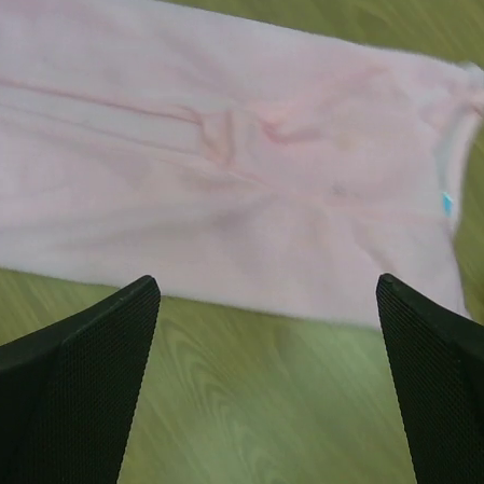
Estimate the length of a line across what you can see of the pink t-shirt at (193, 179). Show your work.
True size ≈ 23.3 cm
Edge pixels: (173, 294), (222, 15)
Size in pixels = √((222 − 173)² + (294 − 15)²) = 283 px
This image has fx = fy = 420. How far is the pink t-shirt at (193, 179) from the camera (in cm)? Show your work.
Depth = focal length × true size ÷ size in pixels = 420 × 23.3 ÷ 283 = 34.6 cm
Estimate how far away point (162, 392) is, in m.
0.32
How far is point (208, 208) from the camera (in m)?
0.33
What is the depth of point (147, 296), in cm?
13.8
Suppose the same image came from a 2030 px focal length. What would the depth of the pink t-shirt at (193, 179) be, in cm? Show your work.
Depth = focal length × true size ÷ size in pixels = 2030 × 23.3 ÷ 283 = 167.1 cm
